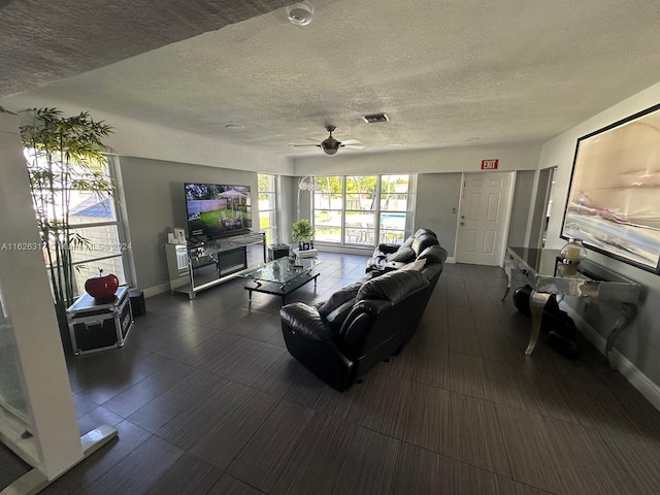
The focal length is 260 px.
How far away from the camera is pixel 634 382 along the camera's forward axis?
217cm

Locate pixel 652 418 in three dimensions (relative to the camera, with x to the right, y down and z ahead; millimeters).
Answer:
(2287, 1211, 1877)

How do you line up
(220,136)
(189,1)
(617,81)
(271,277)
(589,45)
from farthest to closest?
1. (220,136)
2. (271,277)
3. (617,81)
4. (589,45)
5. (189,1)

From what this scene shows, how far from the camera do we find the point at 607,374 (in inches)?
90.9

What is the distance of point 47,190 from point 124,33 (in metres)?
2.67

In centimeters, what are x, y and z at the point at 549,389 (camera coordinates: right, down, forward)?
(177, 115, 214)

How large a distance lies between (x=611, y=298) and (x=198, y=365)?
143 inches

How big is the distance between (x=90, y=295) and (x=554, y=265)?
4.87 m

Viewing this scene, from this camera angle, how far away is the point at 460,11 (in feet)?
4.52

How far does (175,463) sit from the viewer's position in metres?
1.54

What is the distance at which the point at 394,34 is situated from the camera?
1585 millimetres

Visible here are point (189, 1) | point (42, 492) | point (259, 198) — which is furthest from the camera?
point (259, 198)

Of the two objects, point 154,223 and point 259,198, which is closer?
point 154,223

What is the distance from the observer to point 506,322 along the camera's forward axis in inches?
129

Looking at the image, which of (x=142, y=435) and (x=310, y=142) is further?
(x=310, y=142)

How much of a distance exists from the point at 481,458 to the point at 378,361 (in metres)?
0.89

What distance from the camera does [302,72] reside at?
2.11m

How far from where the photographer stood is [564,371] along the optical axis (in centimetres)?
236

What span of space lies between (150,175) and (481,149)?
5.98 meters

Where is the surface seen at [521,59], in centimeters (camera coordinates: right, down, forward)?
(135, -133, 186)

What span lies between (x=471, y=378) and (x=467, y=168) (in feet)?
15.0

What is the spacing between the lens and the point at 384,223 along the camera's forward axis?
6738 mm
